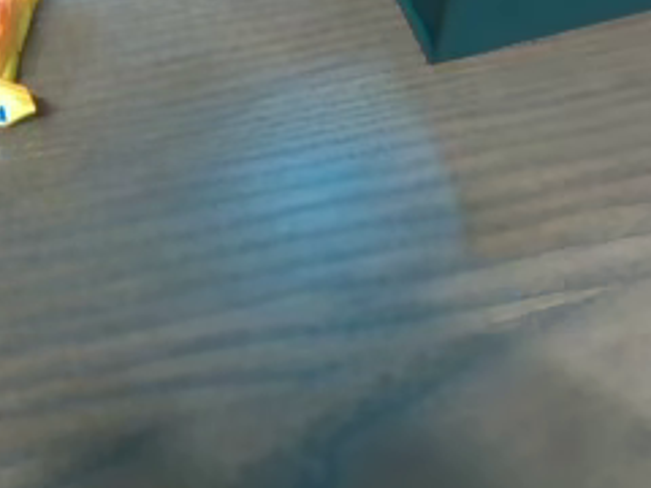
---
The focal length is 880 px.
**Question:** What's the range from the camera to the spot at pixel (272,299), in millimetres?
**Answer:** 207

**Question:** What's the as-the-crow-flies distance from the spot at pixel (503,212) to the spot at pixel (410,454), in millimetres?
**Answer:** 66

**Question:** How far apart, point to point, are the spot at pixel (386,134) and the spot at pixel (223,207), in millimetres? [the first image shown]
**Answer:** 47

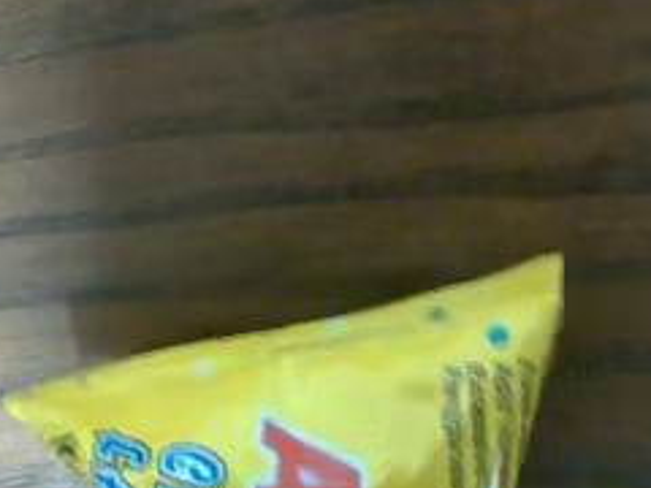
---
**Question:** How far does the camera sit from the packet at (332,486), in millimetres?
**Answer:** 74

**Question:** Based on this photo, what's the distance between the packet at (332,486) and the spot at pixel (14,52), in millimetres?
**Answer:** 56

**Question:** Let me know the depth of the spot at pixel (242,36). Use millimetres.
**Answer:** 88

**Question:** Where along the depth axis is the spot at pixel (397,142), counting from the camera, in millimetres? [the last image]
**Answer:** 89

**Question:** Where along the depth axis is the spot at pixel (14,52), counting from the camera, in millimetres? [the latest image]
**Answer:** 93

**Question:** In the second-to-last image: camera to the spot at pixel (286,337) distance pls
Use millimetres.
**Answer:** 202

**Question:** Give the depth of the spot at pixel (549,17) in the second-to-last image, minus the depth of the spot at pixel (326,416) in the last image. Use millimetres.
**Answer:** 163

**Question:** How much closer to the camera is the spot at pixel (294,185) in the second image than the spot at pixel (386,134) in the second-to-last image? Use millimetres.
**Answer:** 139

